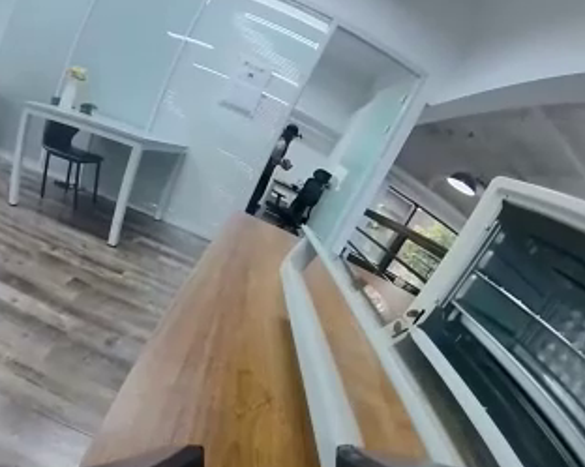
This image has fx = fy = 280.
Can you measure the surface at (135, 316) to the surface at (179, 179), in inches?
roughly 67.5 in

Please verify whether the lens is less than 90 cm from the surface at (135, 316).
nope

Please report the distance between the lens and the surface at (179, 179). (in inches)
About 104.7 in.

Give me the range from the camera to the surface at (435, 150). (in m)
Roughly 5.186 m from the viewpoint.

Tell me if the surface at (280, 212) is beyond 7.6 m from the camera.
nope

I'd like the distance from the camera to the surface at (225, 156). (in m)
Depth: 2.654 m.

